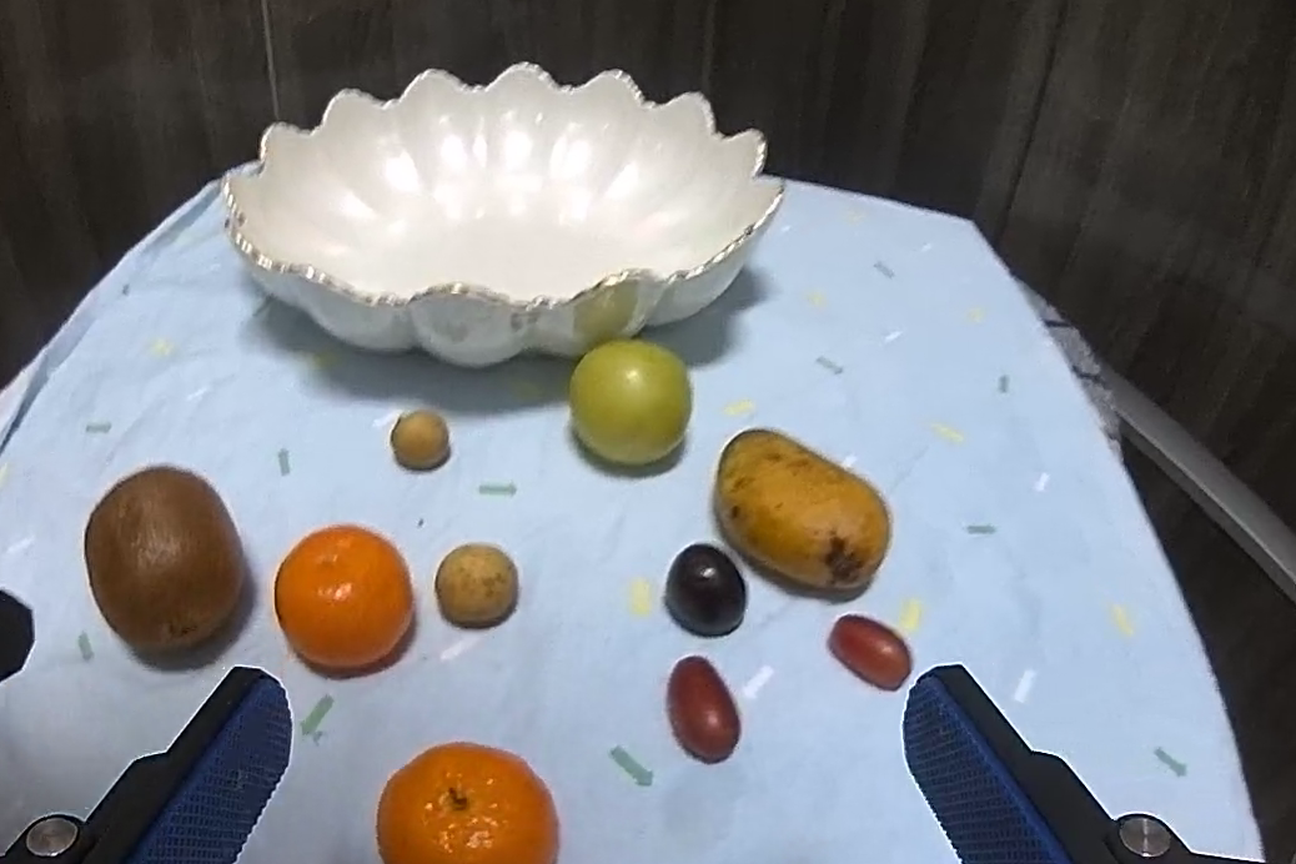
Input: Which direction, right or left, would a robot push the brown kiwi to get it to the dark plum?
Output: right
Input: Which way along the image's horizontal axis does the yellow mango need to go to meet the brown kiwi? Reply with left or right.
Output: left
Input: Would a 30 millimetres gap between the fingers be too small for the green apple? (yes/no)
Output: yes
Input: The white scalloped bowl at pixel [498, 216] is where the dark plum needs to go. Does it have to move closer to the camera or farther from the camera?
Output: farther
